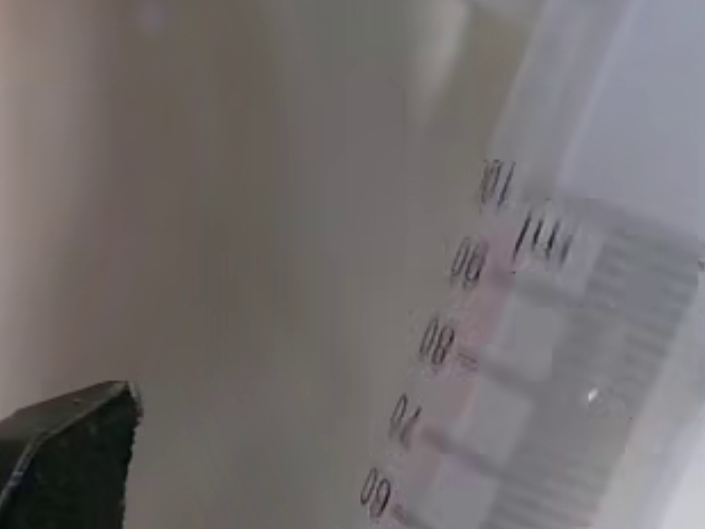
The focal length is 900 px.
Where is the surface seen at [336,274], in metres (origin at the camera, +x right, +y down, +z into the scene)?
(-0.002, 0.002, 0.131)

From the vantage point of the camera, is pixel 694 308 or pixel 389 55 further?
pixel 389 55

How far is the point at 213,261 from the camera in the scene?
13.6cm

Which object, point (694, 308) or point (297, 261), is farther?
point (297, 261)

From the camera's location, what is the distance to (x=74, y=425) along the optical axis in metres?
0.082

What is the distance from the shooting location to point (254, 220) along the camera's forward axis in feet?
0.442

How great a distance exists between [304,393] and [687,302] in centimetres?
5.7

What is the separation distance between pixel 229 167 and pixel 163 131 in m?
0.012

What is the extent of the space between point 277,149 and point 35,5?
4.6 cm

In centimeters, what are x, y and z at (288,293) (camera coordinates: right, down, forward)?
(-1.0, 0.4, 13.3)

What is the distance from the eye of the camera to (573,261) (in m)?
0.092

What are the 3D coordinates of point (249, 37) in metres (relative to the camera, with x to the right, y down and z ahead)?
(-0.015, -0.033, 0.136)

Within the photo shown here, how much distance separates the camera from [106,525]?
0.088 meters

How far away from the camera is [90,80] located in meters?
0.141

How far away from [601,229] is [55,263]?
8.7cm

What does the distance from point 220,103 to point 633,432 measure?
0.252ft

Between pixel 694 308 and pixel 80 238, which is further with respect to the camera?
pixel 80 238

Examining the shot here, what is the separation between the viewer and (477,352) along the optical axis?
0.320ft

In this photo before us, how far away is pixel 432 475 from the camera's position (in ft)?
0.324

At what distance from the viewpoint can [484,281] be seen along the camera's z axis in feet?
0.318

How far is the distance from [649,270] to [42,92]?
0.098 m
